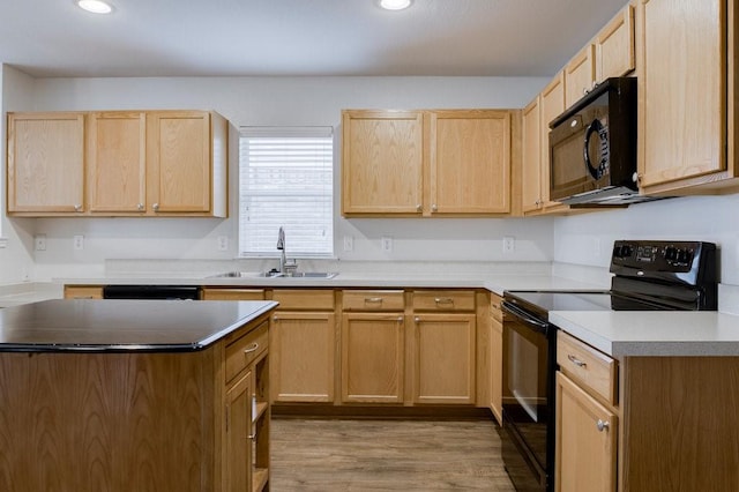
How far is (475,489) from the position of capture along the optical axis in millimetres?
2285

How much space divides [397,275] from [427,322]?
1.78ft

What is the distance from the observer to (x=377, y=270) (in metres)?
3.69

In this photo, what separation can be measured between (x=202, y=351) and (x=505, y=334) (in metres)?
1.66

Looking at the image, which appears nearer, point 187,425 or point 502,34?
point 187,425

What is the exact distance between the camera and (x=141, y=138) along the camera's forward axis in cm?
338

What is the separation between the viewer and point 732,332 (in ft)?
4.59

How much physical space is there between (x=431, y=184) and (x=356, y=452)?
1.79 metres

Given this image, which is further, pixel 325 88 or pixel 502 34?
pixel 325 88

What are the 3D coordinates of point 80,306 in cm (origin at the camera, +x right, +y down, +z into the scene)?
(-114, 24, 189)

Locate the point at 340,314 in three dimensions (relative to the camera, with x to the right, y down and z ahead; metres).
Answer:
(-0.19, 0.45, 3.13)

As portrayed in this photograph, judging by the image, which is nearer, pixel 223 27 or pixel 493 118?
pixel 223 27

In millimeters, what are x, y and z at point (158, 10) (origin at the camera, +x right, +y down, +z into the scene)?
(-1157, -1290, 2637)

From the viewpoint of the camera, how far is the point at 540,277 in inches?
135

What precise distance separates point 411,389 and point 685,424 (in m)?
1.98

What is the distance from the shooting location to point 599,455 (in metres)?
1.39

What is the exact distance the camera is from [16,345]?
1240 millimetres

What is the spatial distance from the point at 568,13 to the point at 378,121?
4.31ft

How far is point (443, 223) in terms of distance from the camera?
367cm

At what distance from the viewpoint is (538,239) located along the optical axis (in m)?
3.66

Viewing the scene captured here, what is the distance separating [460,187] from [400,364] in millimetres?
1272

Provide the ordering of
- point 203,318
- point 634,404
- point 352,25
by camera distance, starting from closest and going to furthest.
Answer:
point 634,404
point 203,318
point 352,25

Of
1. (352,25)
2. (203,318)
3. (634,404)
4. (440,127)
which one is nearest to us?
(634,404)
